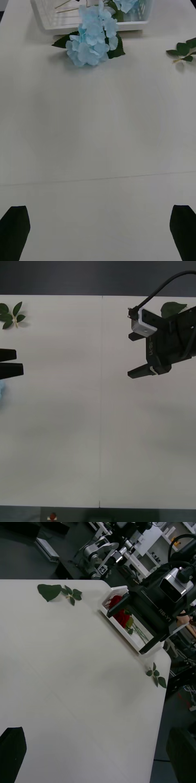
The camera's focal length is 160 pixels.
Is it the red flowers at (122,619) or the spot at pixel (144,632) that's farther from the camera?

the spot at pixel (144,632)

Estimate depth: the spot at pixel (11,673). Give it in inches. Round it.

14 inches

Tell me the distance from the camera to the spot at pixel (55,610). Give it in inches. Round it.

23 inches

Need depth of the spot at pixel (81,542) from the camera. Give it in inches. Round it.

158 inches

